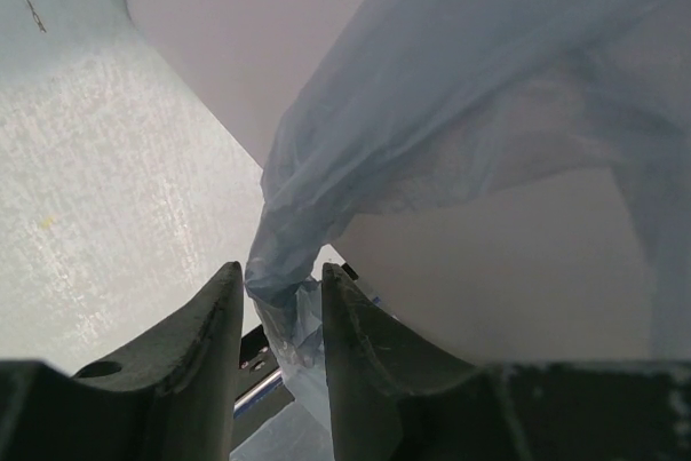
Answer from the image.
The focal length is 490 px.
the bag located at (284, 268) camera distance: 0.127 metres
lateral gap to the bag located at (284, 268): 0.001 metres to the right
